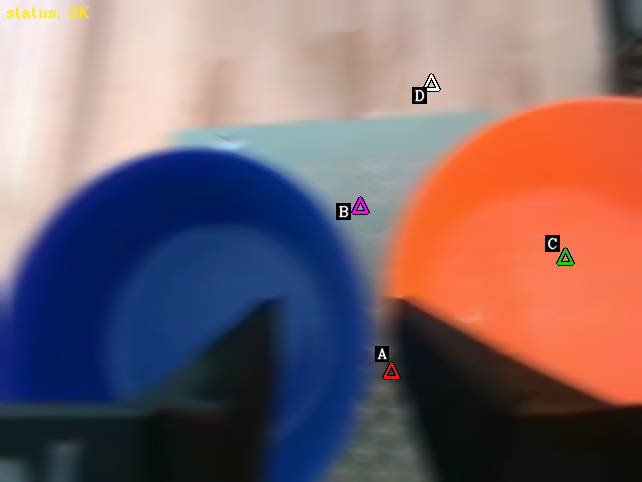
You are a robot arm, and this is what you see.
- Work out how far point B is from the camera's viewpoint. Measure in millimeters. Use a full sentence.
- From where the picture was taken, point B is about 189 millimeters away.
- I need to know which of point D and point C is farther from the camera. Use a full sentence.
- Checking point D against point C, the farther from the camera turns out to be point D.
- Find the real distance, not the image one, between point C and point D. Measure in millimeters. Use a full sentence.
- The direct distance between point C and point D works out to 255 millimeters.
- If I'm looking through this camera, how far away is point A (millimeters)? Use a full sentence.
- The estimated depth of point A from the camera is 172 millimeters.
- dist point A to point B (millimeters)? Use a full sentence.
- distance from point A to point B is roughly 69 millimeters
